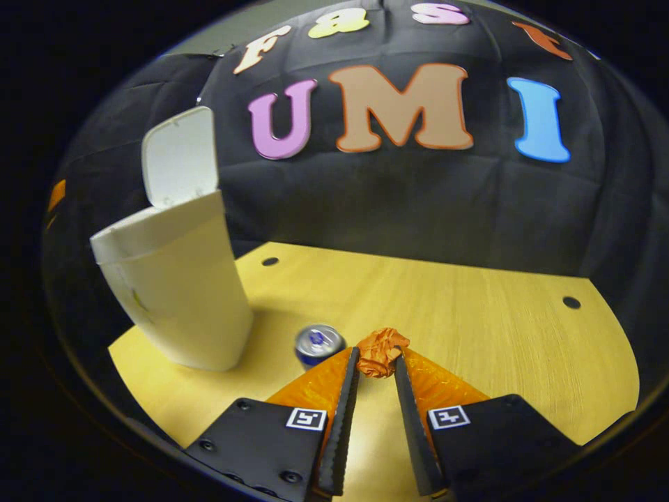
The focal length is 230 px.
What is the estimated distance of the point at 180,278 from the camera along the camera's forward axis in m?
0.235

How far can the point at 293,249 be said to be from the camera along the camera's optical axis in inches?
31.01

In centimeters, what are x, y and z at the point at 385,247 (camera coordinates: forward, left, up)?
(67.6, -15.1, 1.3)

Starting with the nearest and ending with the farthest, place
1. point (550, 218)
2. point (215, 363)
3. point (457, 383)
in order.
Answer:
point (457, 383), point (215, 363), point (550, 218)

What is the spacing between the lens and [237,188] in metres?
0.800

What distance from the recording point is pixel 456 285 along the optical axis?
1.554 ft

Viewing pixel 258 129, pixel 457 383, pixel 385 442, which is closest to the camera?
pixel 457 383

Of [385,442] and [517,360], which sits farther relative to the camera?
[517,360]

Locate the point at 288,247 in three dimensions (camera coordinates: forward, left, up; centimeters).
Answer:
(80.5, 16.4, 1.6)

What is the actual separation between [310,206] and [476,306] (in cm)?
56.9

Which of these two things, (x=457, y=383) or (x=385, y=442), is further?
(x=385, y=442)

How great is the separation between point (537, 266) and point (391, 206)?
48.8 centimetres

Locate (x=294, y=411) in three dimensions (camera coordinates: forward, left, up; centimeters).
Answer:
(6.3, 1.8, -6.5)

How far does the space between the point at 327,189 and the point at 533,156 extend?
0.595 metres

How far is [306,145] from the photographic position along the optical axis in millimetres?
631

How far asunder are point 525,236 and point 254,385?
733mm

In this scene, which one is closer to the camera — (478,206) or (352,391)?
(352,391)

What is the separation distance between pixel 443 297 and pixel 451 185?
0.328 m

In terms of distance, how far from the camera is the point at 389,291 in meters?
0.491

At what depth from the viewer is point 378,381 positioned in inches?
10.62

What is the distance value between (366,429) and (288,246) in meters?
0.704

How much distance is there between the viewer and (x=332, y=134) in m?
0.589

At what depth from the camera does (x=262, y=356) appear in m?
0.337
